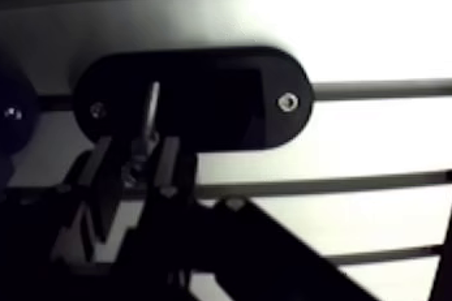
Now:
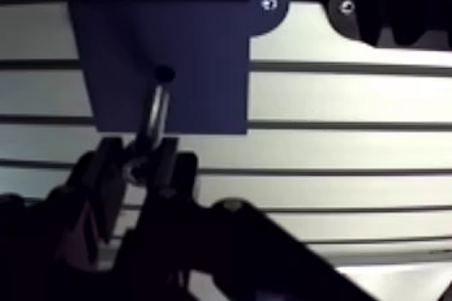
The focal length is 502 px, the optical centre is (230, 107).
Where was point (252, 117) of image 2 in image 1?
hidden
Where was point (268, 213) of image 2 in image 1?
out of view
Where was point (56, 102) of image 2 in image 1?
out of view
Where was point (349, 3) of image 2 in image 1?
[99, 105]
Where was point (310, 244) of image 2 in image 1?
out of view
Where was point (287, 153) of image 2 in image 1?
out of view
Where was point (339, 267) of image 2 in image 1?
out of view
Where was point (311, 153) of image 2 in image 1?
out of view
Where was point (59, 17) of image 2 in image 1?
out of view
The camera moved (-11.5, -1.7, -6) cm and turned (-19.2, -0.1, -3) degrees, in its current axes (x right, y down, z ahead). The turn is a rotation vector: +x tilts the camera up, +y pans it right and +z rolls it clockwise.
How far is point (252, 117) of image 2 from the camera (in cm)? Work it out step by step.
Match in image 1: hidden, so can't triangulate
Depth by eye ~ 33.0 cm
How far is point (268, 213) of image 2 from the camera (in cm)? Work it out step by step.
Match in image 1: out of view, so can't triangulate
Depth by eye ~ 41.1 cm
